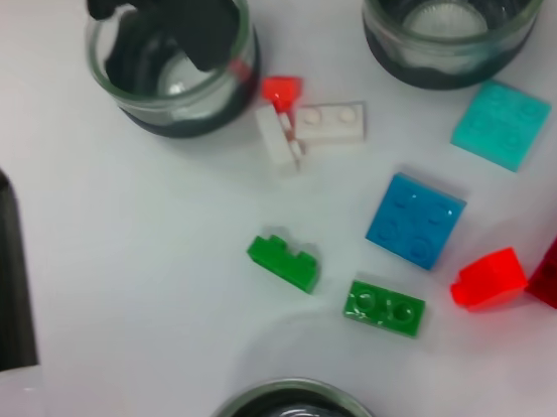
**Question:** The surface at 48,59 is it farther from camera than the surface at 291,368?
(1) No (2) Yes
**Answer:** 2

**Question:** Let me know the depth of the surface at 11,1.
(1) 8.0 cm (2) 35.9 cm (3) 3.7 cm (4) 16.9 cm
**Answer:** 2

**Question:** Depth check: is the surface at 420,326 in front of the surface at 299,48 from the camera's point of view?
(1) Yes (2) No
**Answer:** 1

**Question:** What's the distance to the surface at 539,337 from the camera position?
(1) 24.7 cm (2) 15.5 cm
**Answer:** 1

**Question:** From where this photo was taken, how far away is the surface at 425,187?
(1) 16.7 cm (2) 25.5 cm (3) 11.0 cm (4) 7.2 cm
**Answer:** 2

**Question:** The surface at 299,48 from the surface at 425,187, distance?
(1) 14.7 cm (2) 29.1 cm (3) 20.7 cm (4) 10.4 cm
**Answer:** 4

